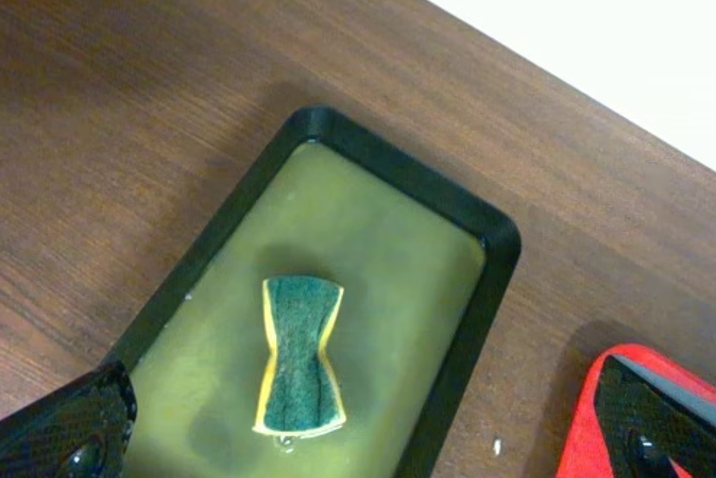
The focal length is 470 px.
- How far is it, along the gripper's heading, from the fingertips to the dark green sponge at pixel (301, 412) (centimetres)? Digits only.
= 12.5
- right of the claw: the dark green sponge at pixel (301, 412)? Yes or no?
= no
